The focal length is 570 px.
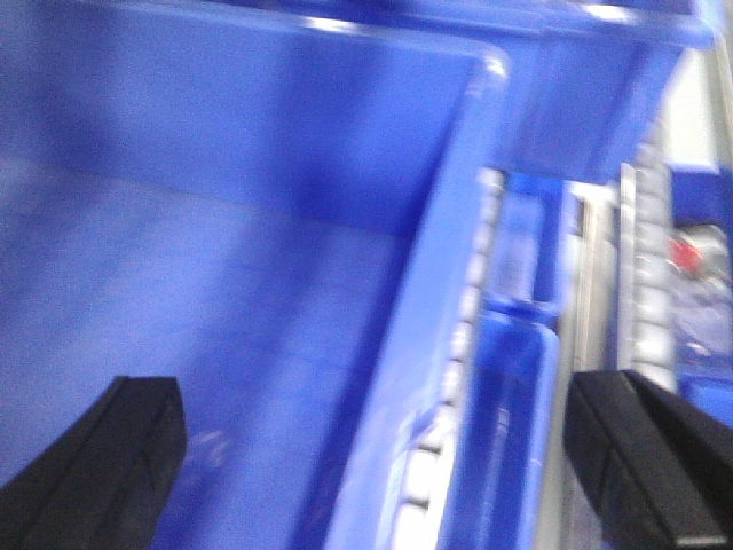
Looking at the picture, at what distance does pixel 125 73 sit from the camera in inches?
15.90

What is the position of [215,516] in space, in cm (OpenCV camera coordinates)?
(-8.5, 14.8, 32.4)

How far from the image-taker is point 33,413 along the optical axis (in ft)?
1.172

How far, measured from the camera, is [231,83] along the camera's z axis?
0.384 m

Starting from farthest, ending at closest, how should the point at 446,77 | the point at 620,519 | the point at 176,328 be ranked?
the point at 176,328 > the point at 446,77 > the point at 620,519

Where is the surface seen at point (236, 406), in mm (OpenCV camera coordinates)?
(-83, 97, 368)

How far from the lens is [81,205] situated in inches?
18.71

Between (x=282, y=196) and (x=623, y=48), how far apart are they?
11.07 inches

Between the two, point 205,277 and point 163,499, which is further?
point 205,277

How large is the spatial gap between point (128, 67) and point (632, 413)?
40.2 cm

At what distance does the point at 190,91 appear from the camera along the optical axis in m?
0.396

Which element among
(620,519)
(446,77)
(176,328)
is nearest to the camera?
(620,519)

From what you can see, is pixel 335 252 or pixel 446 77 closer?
pixel 446 77

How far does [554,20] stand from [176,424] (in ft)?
1.326

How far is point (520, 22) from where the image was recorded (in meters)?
0.420

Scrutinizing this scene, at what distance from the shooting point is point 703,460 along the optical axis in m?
0.082

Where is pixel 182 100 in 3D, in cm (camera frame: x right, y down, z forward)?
(-12.9, -11.1, 40.3)

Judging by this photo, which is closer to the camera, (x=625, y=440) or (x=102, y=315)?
(x=625, y=440)

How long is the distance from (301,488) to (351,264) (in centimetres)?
17.1

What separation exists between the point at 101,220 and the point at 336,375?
0.237 metres

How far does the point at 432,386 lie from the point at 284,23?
0.267 m

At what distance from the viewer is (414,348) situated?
0.642 ft

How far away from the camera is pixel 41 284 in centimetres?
42.4
